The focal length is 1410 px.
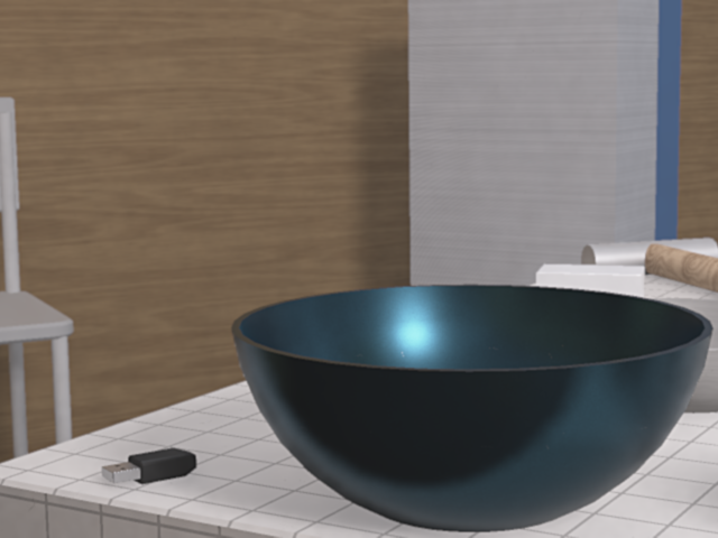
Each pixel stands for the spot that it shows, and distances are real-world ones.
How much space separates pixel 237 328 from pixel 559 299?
159 mm

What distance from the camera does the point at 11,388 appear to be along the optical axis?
9.463 ft

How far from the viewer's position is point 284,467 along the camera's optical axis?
0.603m

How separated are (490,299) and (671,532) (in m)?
0.154

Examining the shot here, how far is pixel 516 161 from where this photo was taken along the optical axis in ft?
9.288

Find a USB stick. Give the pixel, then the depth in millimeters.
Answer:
(152, 466), 581 millimeters

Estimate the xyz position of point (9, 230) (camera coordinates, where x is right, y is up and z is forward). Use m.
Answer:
(-0.698, 0.077, 2.835)

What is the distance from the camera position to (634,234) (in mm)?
2838

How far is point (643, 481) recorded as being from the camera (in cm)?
57.5

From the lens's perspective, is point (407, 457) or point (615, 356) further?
point (615, 356)

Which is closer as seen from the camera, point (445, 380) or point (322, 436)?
point (445, 380)

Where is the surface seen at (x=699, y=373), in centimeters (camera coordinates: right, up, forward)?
(12.3, -3.8, 50.9)

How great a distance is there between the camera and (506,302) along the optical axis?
0.629m

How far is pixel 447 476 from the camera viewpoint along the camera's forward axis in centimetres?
47.6

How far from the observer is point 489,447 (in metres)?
0.466

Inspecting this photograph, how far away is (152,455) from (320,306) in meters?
0.095

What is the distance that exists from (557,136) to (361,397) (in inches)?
93.01

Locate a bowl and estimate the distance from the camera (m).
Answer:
[475,418], 0.461 m

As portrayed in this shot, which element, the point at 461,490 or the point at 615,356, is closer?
the point at 461,490
